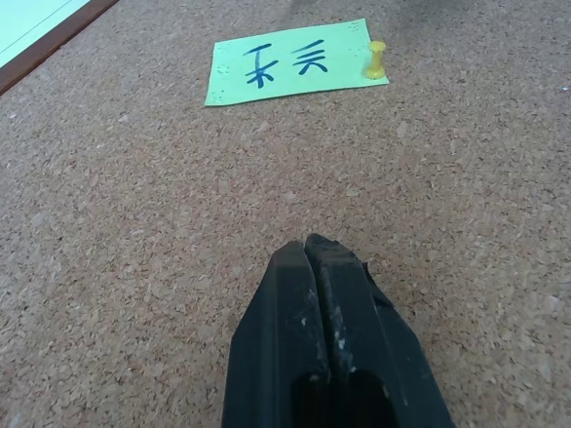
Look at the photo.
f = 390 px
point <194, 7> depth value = 0.212 m.
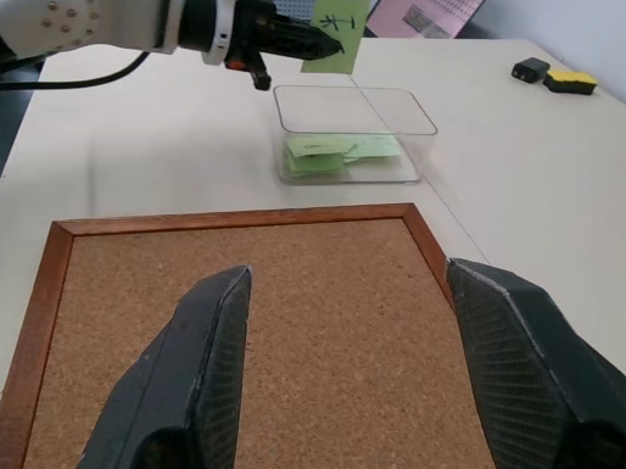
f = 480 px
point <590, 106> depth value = 0.673 m.
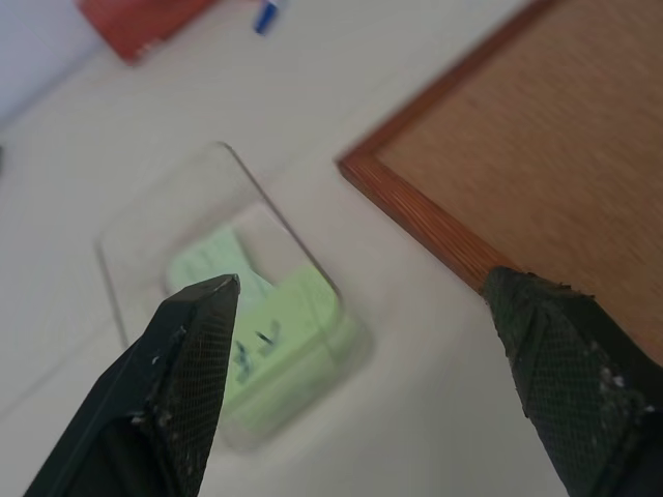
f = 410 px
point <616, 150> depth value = 0.203 m.
